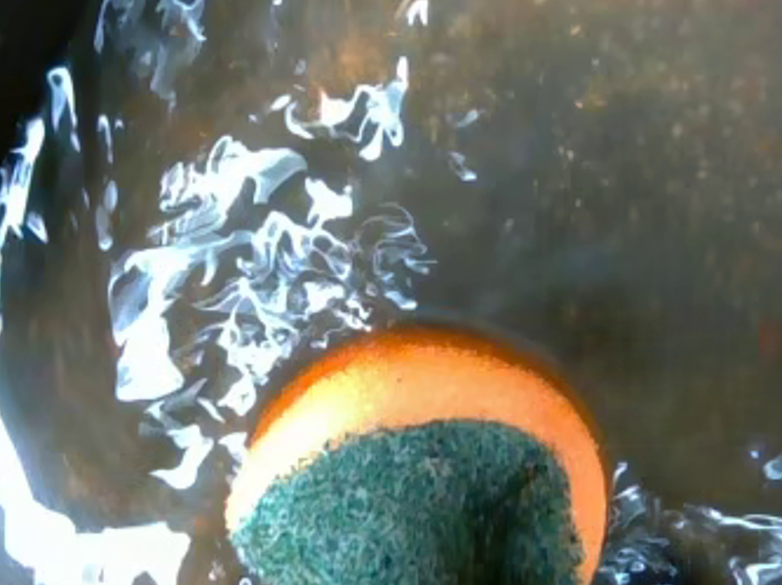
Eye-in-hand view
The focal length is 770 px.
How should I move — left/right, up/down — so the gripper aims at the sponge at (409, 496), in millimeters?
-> Left: 4 mm and up: 16 mm
